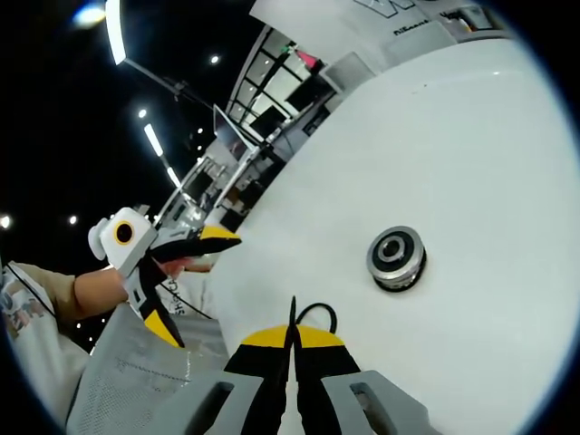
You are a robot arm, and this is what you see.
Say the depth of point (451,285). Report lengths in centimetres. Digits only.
8.3
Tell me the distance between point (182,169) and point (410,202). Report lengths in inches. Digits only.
195.7
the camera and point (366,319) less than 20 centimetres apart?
Yes
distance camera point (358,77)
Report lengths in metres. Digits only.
1.139
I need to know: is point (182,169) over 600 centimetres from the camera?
No
